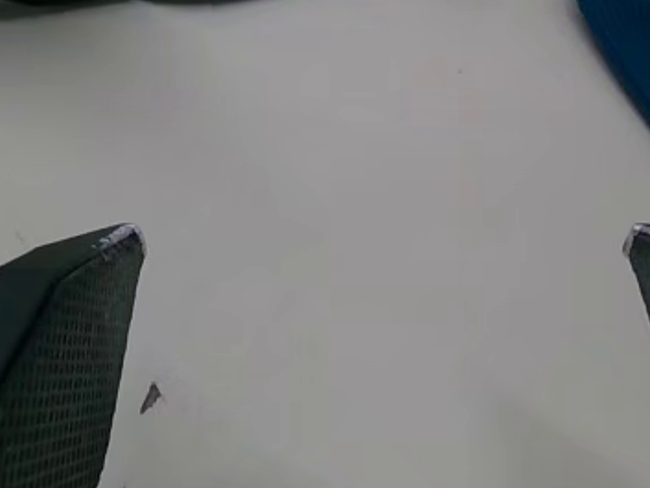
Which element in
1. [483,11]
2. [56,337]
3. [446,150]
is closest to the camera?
[56,337]

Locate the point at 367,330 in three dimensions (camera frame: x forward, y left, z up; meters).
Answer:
(0.171, -0.010, -0.020)

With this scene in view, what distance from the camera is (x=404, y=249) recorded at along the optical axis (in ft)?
0.62

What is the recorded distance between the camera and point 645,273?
0.328 feet

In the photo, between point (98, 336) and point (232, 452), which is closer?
point (98, 336)

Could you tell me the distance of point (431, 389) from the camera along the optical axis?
16.3cm

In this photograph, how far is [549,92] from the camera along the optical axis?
246 mm

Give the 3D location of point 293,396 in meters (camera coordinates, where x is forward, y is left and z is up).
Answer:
(0.157, 0.007, -0.032)

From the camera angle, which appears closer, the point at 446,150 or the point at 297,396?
the point at 297,396

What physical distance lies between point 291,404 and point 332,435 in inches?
0.42

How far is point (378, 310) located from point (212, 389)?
0.145 ft

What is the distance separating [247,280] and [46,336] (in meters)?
0.10

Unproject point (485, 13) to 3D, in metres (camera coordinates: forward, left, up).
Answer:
(0.272, -0.062, 0.089)

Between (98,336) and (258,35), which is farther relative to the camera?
(258,35)

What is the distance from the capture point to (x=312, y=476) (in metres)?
0.15

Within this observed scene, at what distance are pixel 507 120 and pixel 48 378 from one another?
19.0 cm

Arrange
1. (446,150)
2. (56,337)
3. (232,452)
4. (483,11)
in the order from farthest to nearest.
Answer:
(483,11) > (446,150) > (232,452) > (56,337)

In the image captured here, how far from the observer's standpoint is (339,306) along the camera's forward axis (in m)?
0.17

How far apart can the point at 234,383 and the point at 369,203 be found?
0.07m

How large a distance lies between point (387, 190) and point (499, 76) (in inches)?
3.03

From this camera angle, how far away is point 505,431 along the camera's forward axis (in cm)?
15.6

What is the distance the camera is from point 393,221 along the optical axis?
0.639 feet

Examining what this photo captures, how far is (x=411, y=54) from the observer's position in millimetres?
246
